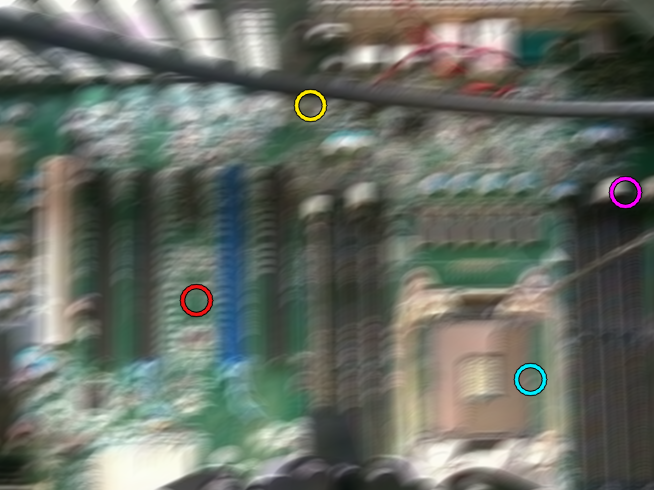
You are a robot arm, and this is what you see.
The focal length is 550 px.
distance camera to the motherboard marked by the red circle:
10.1 inches.
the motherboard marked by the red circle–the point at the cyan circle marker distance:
6.4 inches.
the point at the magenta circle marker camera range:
10.1 inches.
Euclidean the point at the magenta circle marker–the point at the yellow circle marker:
5.9 inches.
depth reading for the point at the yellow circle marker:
10.4 inches.
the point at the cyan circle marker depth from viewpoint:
10.5 inches.
